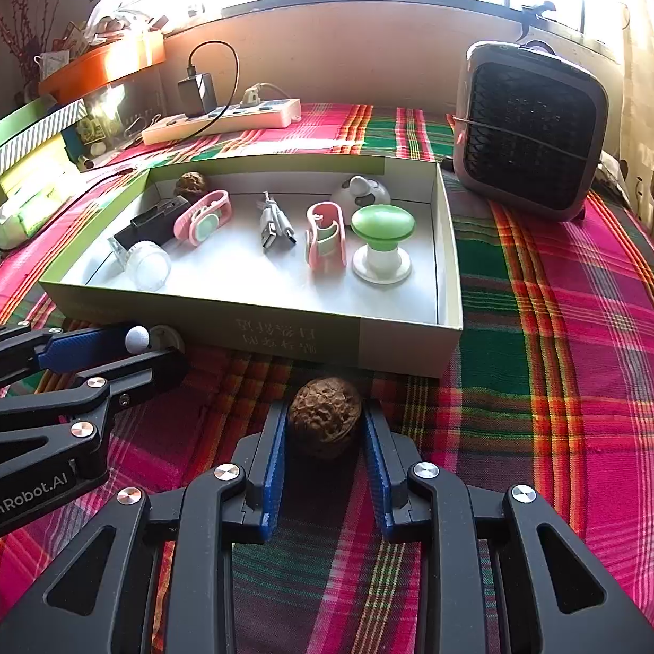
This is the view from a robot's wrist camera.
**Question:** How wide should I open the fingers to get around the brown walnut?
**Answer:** 2.4 centimeters

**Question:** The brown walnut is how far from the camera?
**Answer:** 10.3 centimeters

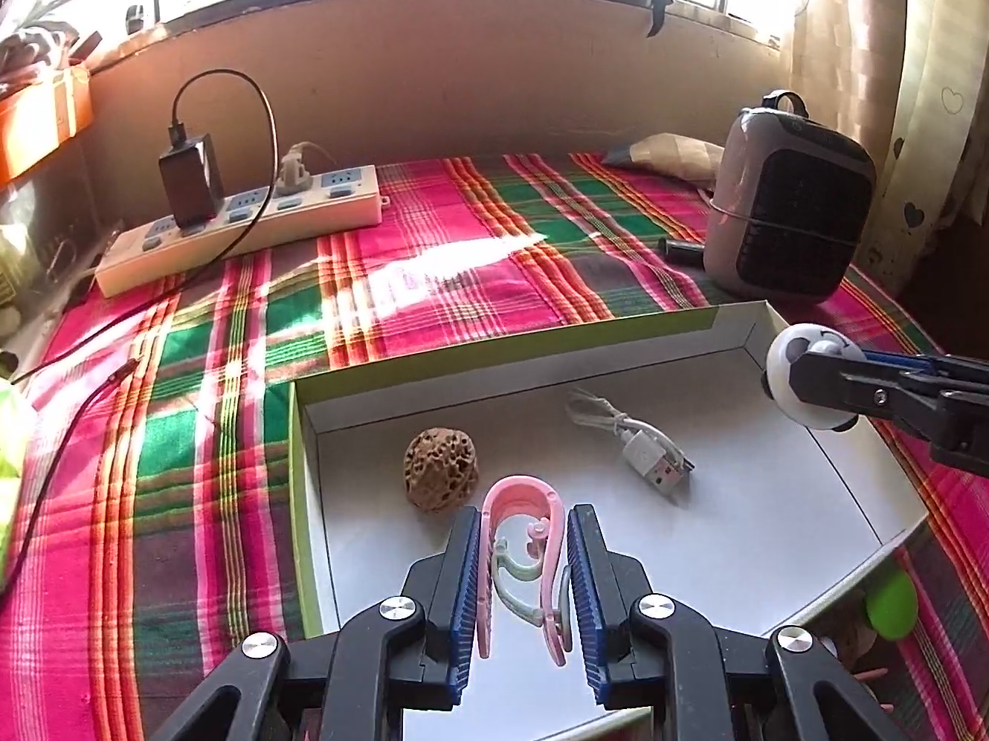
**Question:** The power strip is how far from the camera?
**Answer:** 27.4 centimeters

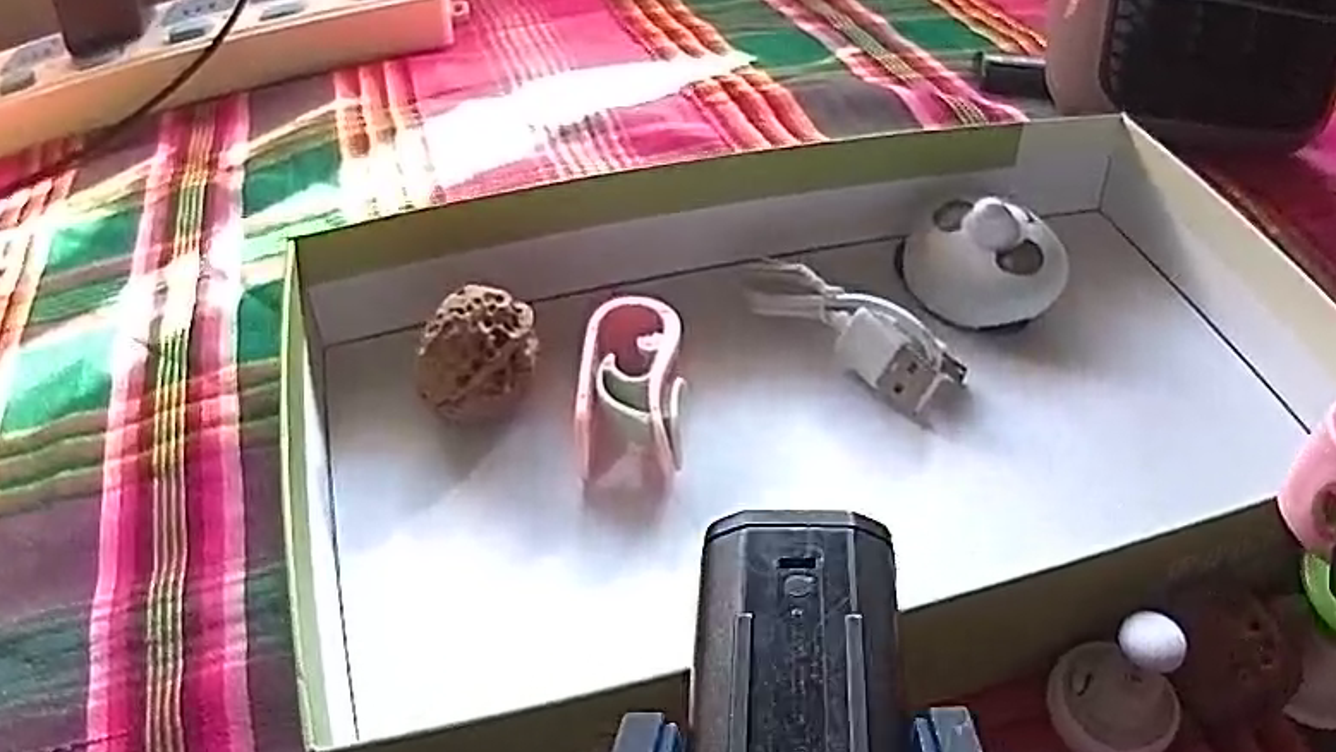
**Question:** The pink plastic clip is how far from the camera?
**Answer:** 23.4 centimeters

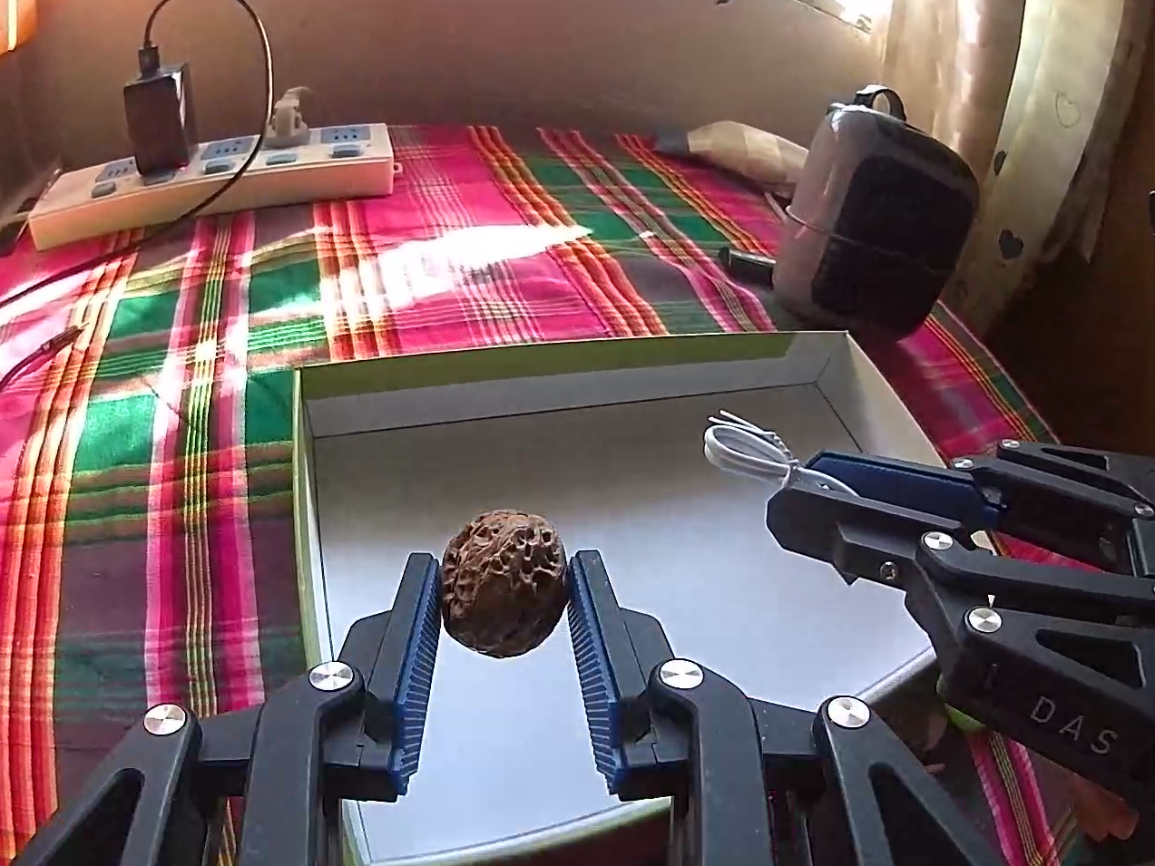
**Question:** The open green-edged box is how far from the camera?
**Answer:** 20.9 centimeters

